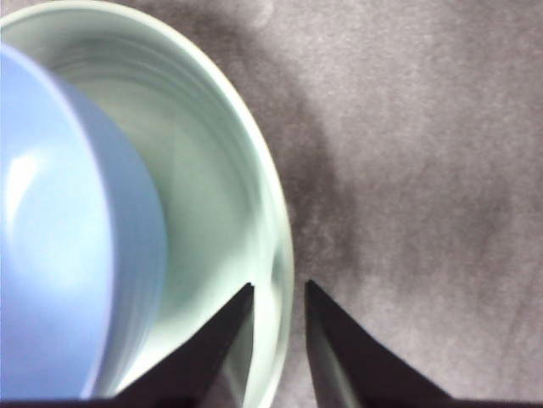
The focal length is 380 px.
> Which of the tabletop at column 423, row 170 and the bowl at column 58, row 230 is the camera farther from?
The bowl.
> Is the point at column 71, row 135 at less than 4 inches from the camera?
No.
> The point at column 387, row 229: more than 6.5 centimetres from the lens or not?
Yes.
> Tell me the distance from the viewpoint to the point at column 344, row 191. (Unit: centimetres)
14.0 centimetres.
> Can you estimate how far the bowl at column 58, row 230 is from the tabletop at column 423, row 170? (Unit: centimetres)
15.1 centimetres.
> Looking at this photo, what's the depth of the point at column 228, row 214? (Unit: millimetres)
144 millimetres.
